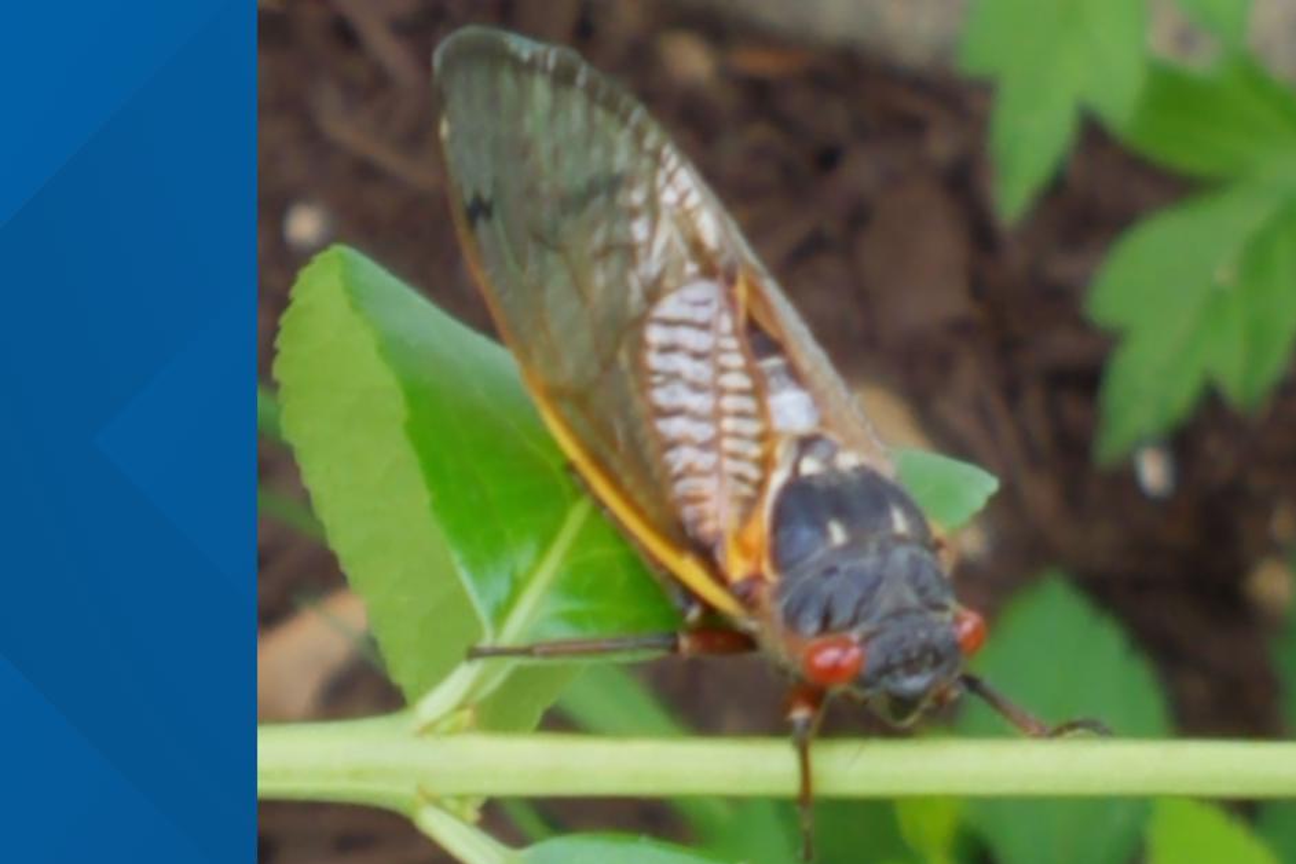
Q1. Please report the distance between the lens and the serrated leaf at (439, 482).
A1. 4.6 inches

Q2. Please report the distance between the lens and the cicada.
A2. 5.2 inches

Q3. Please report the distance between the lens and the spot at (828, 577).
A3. 4.9 inches

